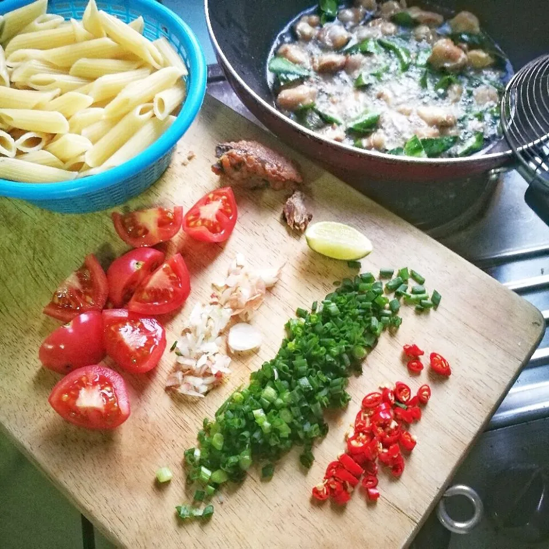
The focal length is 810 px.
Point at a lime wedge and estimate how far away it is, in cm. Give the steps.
Location: (337, 241)
Opposite edges: (305, 233), (371, 249)
Size in pixels = sqrt((371 - 305)^2 + (249 - 233)^2) = 68 px
Actual size: about 4.1 cm
Distance from the camera = focal length * actual size / size in pixels = 810 * 4.1 / 68 = 48.8 cm
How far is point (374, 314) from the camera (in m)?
0.473
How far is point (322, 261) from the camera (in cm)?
49.2
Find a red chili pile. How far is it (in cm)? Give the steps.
Location: (375, 443)
Opposite edges: (333, 500), (423, 385)
Size in pixels = sqrt((423 - 333)^2 + (500 - 385)^2) = 146 px
Actual size: about 7.9 cm
Distance from the camera = focal length * actual size / size in pixels = 810 * 7.9 / 146 = 43.8 cm
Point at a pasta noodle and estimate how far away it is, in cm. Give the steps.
Location: (142, 91)
Opposite edges: (104, 113), (179, 69)
Size in pixels = sqrt((179 - 104)^2 + (113 - 69)^2) = 87 px
Actual size: about 5.1 cm
Distance from the camera = focal length * actual size / size in pixels = 810 * 5.1 / 87 = 47.5 cm
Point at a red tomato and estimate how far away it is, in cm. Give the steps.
Location: (91, 398)
Opposite edges: (51, 393), (129, 402)
Size in pixels = sqrt((129 - 51)^2 + (402 - 393)^2) = 79 px
Actual size: about 4.2 cm
Distance from the camera = focal length * actual size / size in pixels = 810 * 4.2 / 79 = 43.1 cm
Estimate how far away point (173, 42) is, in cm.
51.1
